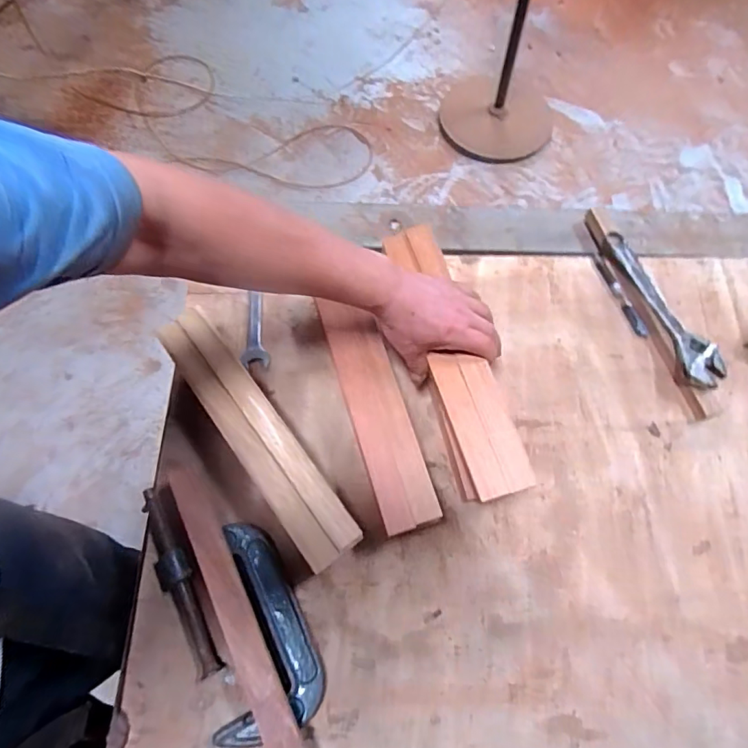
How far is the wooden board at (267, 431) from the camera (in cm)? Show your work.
Opposite edges: (180, 316), (340, 556)
True size across the view ≈ 31.6 cm
Size in pixels = √((340 − 180)² + (556 − 316)²) = 288 px
Focal length ≈ 480 px
Distance from the camera = focal length × true size / size in pixels = 480 × 31.6 / 288 = 52.7 cm
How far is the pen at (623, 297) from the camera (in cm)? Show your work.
Opposite edges: (595, 255), (644, 338)
True size across the view ≈ 13.2 cm
Size in pixels = √((644 − 595)² + (338 − 255)²) = 96 px
Distance from the camera = focal length × true size / size in pixels = 480 × 13.2 / 96 = 66.0 cm
